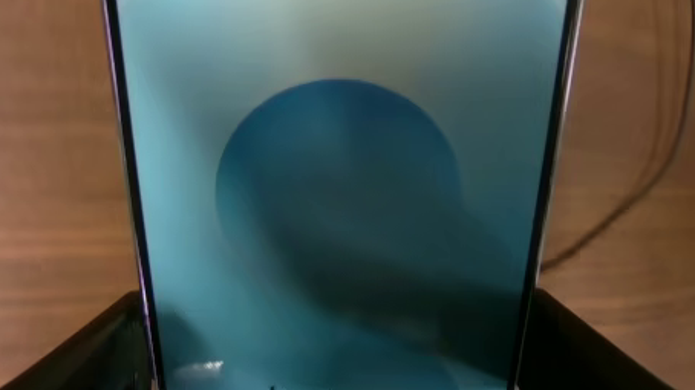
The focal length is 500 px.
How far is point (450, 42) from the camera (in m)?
0.078
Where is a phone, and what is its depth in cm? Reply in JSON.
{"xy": [343, 20], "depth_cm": 7.7}
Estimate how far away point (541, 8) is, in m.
0.077
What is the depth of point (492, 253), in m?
0.089
